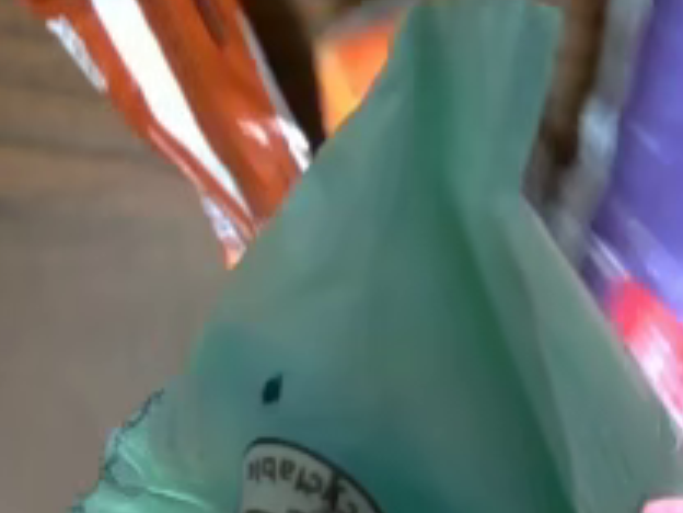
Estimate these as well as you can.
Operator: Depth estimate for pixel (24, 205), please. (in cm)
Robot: I'd estimate 28.3 centimetres.
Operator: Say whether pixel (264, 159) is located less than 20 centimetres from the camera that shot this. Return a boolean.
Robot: false
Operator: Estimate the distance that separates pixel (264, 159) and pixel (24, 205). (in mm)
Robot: Best guess: 72 millimetres.
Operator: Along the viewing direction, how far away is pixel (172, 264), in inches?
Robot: About 11.3 inches from the camera.
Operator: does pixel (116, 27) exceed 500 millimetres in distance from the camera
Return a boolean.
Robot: false
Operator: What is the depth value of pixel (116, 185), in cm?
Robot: Around 28.0 centimetres.
